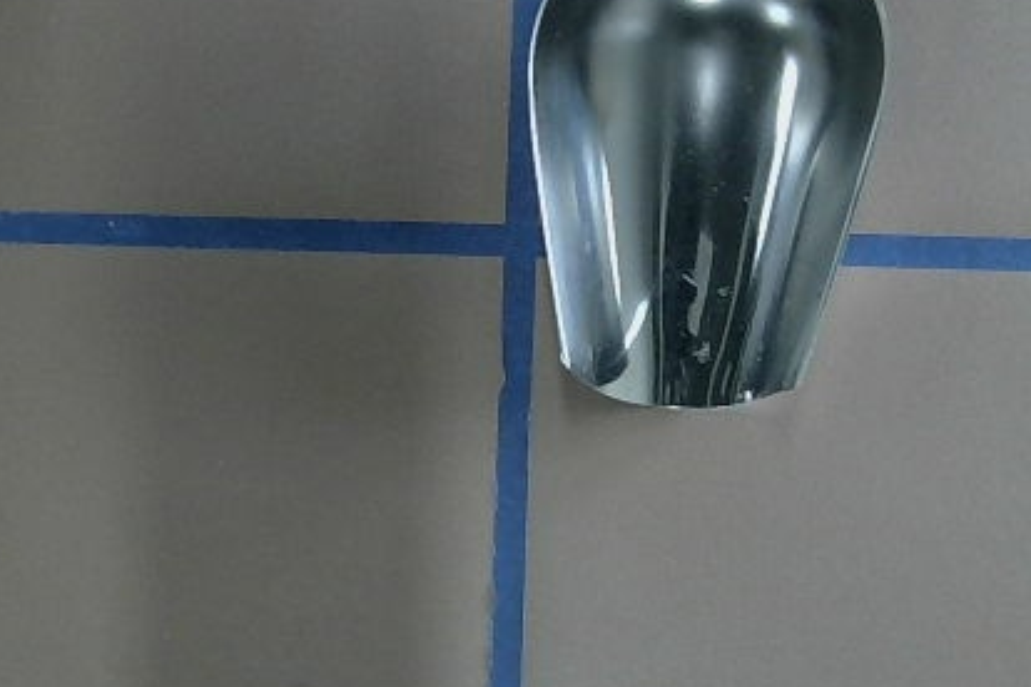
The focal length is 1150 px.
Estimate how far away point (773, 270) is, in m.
0.33
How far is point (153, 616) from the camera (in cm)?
35.5
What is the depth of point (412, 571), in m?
0.35
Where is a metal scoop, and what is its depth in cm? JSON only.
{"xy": [708, 155], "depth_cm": 32.4}
